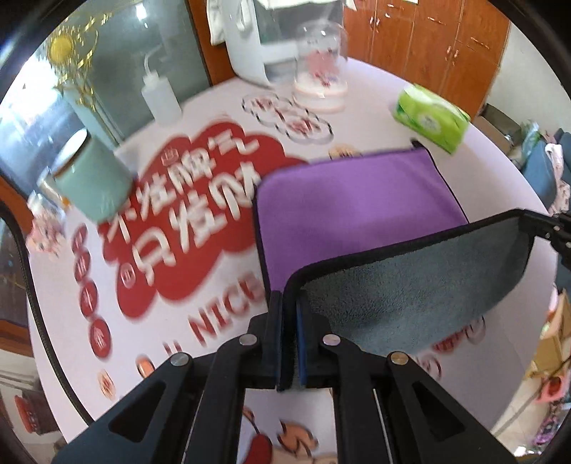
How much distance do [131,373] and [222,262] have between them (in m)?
0.192

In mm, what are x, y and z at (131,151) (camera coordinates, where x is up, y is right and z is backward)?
(196, -328, -362)

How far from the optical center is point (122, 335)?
0.681ft

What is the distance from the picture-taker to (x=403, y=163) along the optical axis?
0.276 m

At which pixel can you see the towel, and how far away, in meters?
(357, 199), 0.255 meters

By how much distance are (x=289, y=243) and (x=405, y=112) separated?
1.061 ft

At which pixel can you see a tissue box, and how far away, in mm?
[430, 117], 269 mm

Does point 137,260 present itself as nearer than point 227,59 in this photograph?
Yes

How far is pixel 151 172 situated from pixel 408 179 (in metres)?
0.409

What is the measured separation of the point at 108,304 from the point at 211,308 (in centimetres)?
16.8

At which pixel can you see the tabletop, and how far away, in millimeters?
(374, 89), 388 millimeters

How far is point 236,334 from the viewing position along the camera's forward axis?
0.206 metres

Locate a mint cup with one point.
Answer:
(94, 179)

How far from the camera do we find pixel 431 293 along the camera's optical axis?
0.137 metres

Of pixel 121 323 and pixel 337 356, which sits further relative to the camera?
pixel 121 323

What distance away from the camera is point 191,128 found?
36.2 cm

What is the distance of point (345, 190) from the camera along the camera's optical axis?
0.861 feet

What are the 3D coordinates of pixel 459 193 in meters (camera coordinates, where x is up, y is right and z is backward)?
(0.075, 0.274, -0.257)

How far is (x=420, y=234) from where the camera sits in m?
0.230

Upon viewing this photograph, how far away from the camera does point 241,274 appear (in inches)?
9.17

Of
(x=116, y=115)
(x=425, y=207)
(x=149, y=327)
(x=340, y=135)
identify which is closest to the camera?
(x=149, y=327)
